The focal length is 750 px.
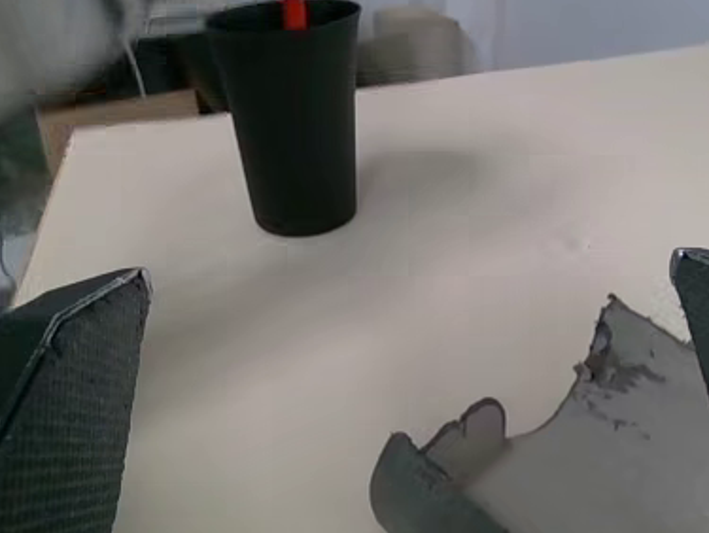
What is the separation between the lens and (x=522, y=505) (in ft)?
0.792

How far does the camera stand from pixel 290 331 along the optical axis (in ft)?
1.105

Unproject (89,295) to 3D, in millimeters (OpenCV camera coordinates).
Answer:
(-29, 3, 82)

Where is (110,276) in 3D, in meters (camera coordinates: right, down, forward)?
(-0.031, 0.001, 0.093)

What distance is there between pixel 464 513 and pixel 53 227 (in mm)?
354

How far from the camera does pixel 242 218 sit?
0.442m

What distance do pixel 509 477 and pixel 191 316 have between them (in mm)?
172

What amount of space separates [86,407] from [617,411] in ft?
0.735

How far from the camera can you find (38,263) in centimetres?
42.1

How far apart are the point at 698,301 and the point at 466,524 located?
122 mm

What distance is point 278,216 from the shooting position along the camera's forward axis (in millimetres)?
410

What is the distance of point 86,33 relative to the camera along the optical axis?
0.894 ft

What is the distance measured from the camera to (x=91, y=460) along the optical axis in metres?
0.077

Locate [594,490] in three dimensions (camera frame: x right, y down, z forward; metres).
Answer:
(0.077, 0.072, 0.243)

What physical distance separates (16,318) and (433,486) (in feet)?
0.504

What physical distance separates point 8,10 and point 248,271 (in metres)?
0.179

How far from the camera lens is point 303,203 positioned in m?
0.404

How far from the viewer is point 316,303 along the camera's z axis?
0.357m
